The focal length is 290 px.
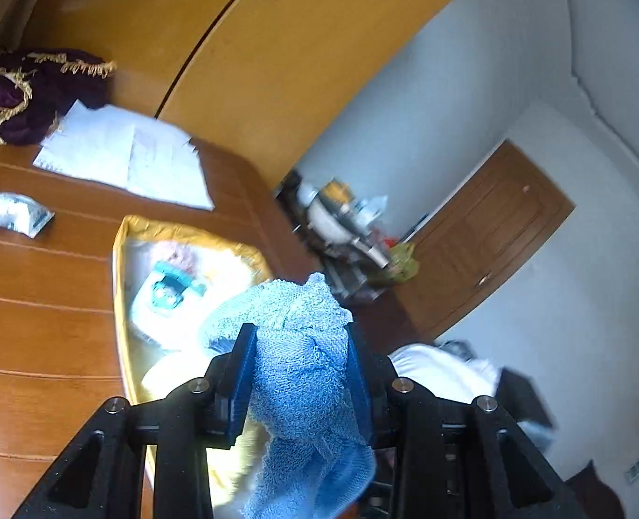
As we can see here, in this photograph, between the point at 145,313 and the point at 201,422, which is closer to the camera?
the point at 201,422

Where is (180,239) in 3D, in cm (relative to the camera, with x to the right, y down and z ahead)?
(-15.4, -2.2, 29.3)

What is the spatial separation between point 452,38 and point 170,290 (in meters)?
2.006

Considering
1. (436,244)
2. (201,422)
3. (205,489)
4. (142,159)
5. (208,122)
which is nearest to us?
(205,489)

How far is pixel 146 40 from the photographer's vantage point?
36.7cm

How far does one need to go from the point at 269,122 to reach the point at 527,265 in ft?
8.783

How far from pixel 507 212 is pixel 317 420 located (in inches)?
118.18

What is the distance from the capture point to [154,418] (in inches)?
2.57

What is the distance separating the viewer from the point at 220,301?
21.8 cm

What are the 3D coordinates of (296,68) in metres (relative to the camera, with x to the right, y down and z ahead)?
(-0.048, -0.454, 0.576)

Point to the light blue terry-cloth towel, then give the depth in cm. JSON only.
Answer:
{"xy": [302, 398], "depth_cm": 10.6}

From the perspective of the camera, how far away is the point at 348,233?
1.303 meters

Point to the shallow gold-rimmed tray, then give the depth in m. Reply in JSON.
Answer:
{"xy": [116, 277], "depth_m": 0.200}

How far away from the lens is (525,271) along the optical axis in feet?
7.367

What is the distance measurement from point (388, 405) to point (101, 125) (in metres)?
0.563

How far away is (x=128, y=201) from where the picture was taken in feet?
1.030

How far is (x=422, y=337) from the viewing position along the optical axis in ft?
9.011

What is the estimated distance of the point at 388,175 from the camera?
2.039 metres

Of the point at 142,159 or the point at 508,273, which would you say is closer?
the point at 142,159
